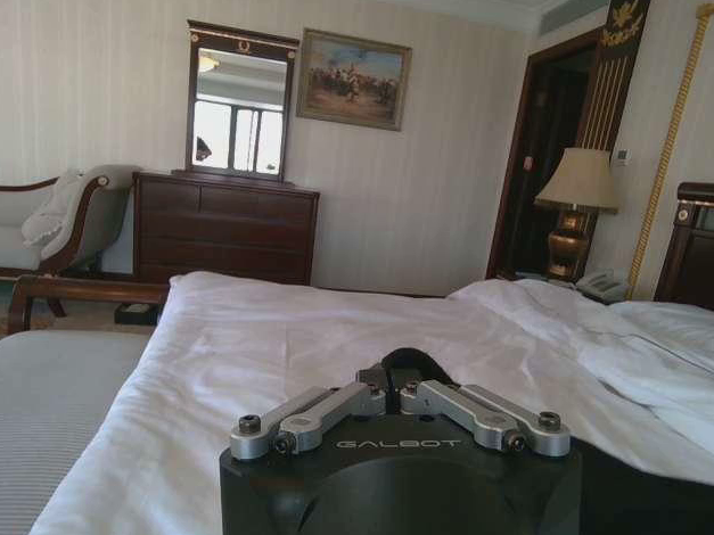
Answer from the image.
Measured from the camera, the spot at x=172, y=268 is 295 centimetres away.
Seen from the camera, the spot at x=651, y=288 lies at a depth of 219 centimetres.
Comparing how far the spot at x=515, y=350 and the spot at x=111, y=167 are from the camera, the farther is the spot at x=111, y=167.
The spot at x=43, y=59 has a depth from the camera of 296 centimetres.
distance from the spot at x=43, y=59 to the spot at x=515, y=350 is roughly 343 centimetres
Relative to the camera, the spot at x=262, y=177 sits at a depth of 333 centimetres.
